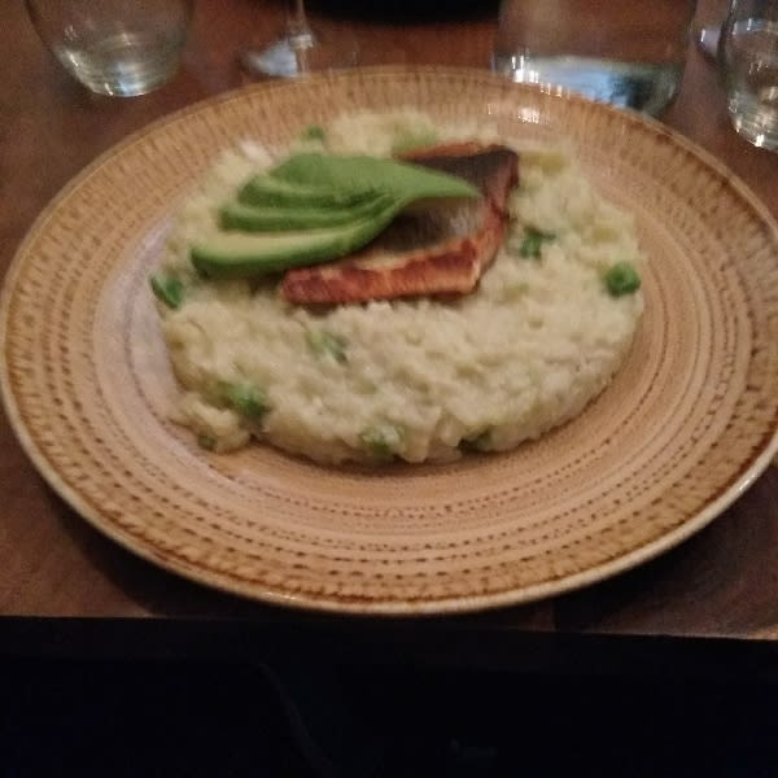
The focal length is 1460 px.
3D distance between the fanned avocado slices at pixel <307, 221> and the wine glass base at pixel <301, 56> (centimeters) = 23.5
distance from camera to the avocado slice at pixel <287, 247> (centimeters) = 52.1
the wine glass base at pixel <301, 56> distance from viewpoint (centimeters) = 73.7
estimated depth of the mound of risotto (centimeters) = 50.5
the fanned avocado slices at pixel <307, 221> z-depth (centimeters) = 52.8
depth of the seared sea bass fillet at pixel <423, 239> (centimeters) = 54.0
depth at pixel <556, 48> (centimeters) = 71.0
